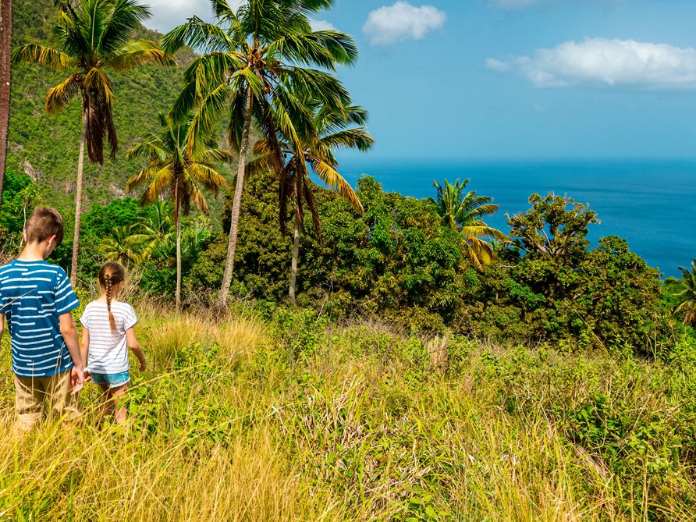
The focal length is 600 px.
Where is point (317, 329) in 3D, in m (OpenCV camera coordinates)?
(-0.58, 1.03, 9.60)

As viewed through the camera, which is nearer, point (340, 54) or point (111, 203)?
point (340, 54)

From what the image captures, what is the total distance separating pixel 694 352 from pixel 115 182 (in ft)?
241

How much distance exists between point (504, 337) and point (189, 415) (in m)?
23.3

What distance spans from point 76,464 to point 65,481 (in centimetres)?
13

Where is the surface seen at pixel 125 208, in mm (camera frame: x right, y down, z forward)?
(-13812, -3185, 34804)

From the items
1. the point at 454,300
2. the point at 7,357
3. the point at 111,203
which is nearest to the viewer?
the point at 7,357

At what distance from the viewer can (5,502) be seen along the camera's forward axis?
1850mm

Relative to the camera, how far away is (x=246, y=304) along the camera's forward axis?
17708 millimetres

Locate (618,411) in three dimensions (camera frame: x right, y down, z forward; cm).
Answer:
(196, 111, 540)

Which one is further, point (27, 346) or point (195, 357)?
point (195, 357)

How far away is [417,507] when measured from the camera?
3.12 meters

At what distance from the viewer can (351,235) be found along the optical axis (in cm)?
2587

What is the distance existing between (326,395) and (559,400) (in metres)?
2.34

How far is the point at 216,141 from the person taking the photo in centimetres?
1787

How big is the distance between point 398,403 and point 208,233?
24117 mm

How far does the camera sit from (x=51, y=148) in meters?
67.9

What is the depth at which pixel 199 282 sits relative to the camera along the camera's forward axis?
2659 cm

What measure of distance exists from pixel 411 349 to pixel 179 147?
16631mm

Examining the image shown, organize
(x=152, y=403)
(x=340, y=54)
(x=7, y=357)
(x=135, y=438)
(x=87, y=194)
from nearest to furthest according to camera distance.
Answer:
(x=135, y=438) < (x=152, y=403) < (x=7, y=357) < (x=340, y=54) < (x=87, y=194)

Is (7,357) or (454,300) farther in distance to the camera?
(454,300)

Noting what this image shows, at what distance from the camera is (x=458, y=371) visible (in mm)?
7854

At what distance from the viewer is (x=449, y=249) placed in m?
26.3
